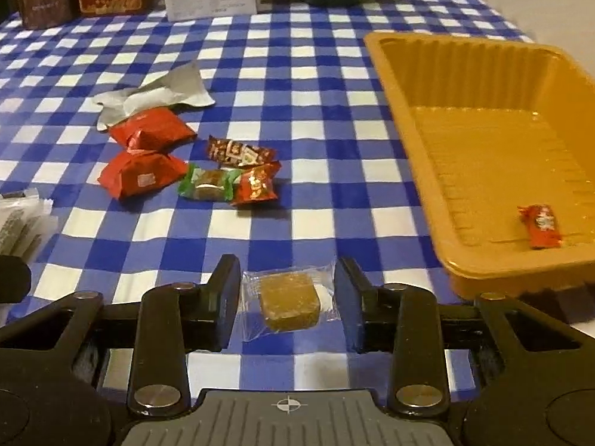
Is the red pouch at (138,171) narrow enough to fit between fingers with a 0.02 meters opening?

no

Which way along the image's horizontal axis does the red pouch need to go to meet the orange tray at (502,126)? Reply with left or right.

right

